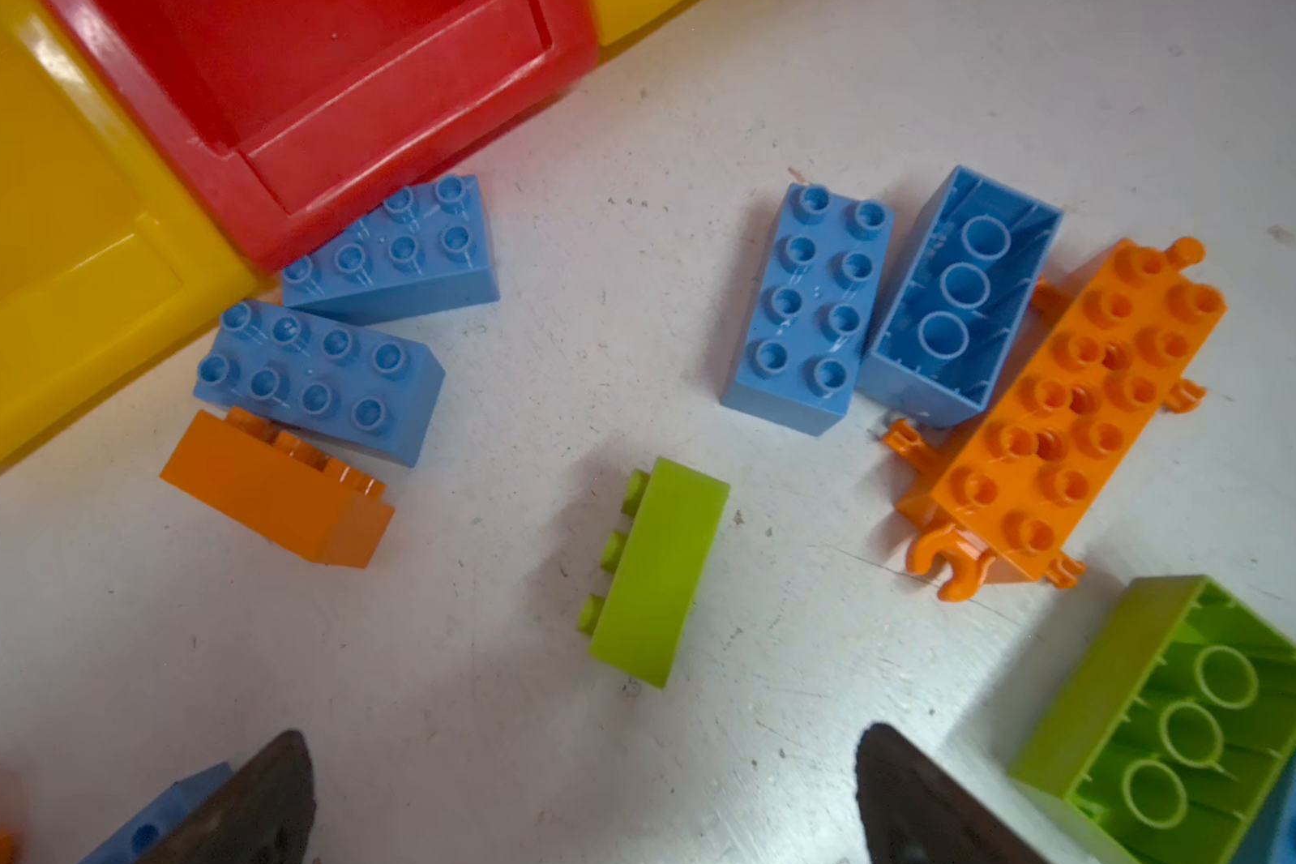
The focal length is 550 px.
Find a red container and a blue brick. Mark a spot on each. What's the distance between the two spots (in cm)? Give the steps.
Red container: at (304, 112), depth ~ 14.6 cm
Blue brick: at (973, 254), depth ~ 15.3 cm
Offset in the image plane ~ 18.8 cm
Depth offset = 15.3 - 14.6 = 0.7 cm
Total distance = sqrt(offset in the image plane**2 + depth offset**2) = sqrt(18.8**2 + 0.7**2) = 18.8 cm
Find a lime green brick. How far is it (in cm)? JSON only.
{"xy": [1157, 750], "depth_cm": 12.7}
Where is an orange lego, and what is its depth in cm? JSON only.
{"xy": [244, 467], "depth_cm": 14.1}
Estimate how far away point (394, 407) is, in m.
0.15
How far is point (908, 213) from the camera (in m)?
0.18
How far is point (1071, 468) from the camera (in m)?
0.14
